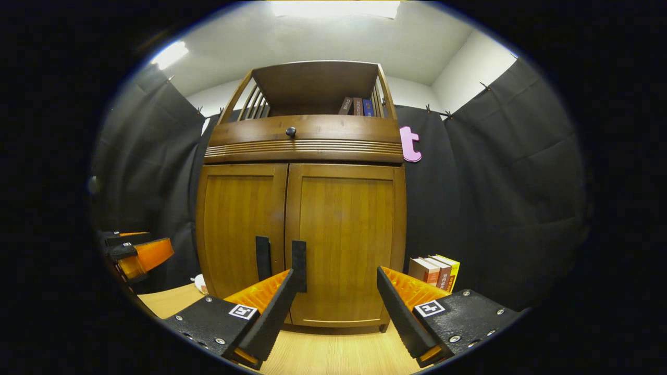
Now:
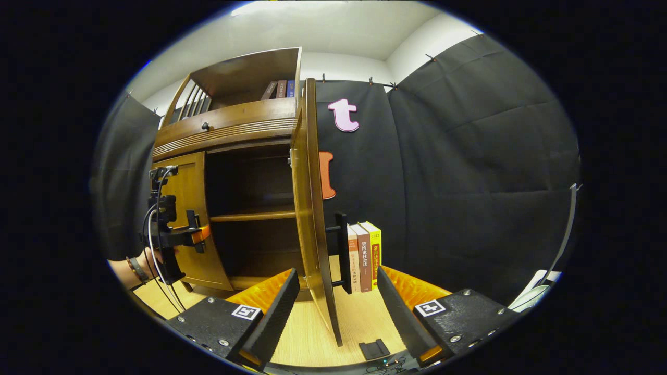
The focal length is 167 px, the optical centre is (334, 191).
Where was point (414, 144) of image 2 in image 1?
[472, 177]
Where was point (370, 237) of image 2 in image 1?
[451, 269]
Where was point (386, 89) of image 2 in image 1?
[442, 118]
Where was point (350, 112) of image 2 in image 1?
[413, 141]
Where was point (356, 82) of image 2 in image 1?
[414, 108]
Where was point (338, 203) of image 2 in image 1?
hidden
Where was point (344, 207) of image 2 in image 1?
hidden
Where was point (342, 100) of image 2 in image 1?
[405, 127]
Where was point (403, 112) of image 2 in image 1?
[461, 144]
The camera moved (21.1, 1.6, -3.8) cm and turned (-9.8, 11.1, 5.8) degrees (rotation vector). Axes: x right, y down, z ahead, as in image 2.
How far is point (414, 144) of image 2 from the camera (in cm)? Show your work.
Match in image 1: (472, 177)
Lens distortion: too large to triangulate
Estimated depth ≈ 108.5 cm
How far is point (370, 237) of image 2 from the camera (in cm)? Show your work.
Match in image 1: (451, 269)
Lens distortion: too large to triangulate
Estimated depth ≈ 56.6 cm
